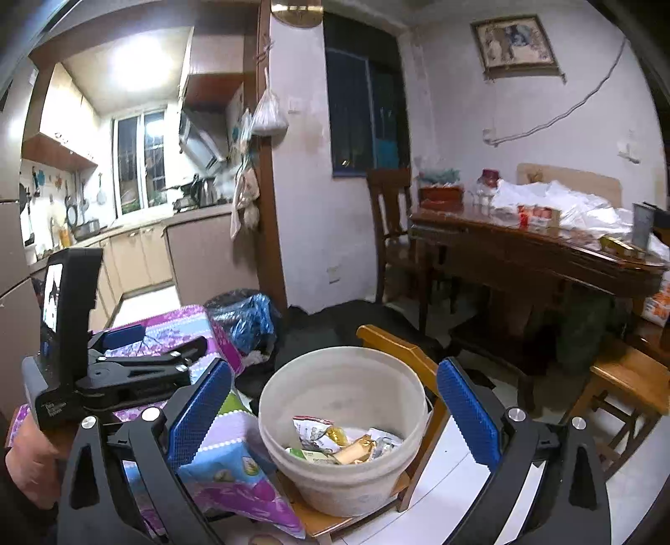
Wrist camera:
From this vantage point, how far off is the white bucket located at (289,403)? Looks like 0.419 m.
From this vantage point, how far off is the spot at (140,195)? Looks like 2.417 m.
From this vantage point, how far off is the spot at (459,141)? Looks like 1.519 m.
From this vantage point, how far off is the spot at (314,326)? Looks like 1.249 m.
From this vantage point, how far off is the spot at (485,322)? Looks like 1.066 m.
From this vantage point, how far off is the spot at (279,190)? Looks like 1.193 m.
